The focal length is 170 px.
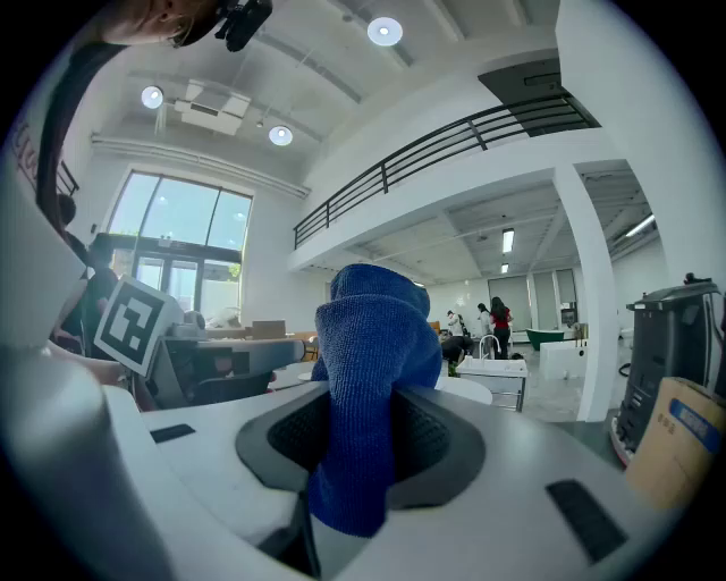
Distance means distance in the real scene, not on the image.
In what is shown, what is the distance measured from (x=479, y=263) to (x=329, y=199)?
4.76 metres

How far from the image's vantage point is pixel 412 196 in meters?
1.95

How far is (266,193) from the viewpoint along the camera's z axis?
3967mm

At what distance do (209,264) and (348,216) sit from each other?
3412mm

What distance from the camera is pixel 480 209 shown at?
7.093ft

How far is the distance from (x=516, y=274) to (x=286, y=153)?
26.504ft

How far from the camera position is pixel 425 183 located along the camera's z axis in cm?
181.9

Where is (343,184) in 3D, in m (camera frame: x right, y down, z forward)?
(-0.470, -2.501, 3.403)

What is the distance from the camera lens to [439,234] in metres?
3.07

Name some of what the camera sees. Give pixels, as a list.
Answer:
- blue cloth (369, 339)

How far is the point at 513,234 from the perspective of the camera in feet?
7.09

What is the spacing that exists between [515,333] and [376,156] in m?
6.73

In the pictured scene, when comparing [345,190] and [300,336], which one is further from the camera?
[300,336]

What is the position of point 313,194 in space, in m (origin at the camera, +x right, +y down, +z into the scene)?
(-1.420, -2.861, 4.288)

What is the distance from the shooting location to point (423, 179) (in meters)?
1.84

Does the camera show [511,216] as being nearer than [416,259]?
Yes

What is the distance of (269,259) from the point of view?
4.02 metres

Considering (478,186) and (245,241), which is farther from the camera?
(245,241)
